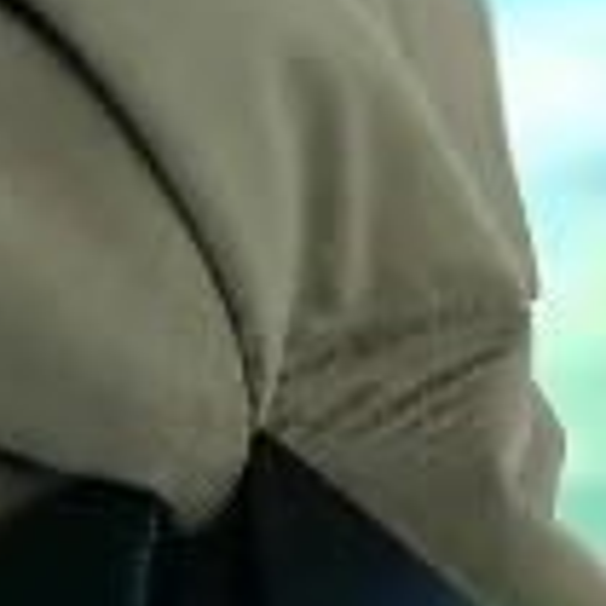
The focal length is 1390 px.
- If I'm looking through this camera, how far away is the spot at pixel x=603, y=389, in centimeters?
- 28.1 cm
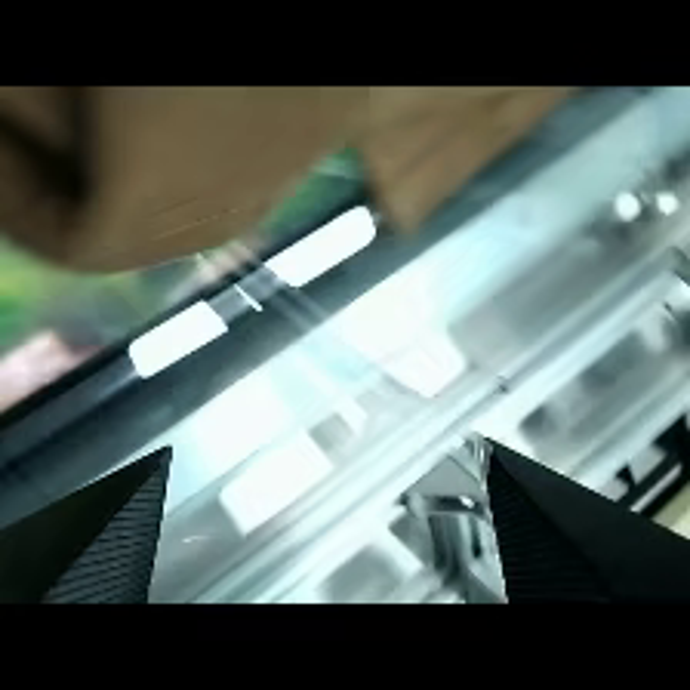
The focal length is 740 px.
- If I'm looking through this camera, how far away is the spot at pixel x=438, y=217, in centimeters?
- 29.4 cm
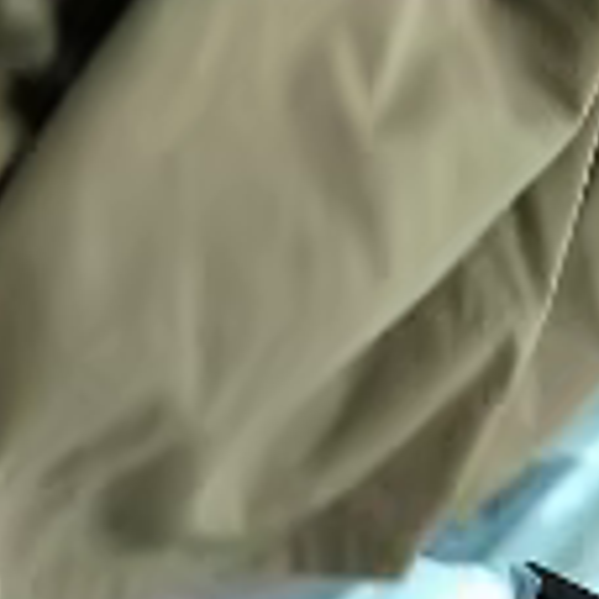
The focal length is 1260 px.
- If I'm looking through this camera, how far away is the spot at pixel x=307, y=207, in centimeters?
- 35.8 cm
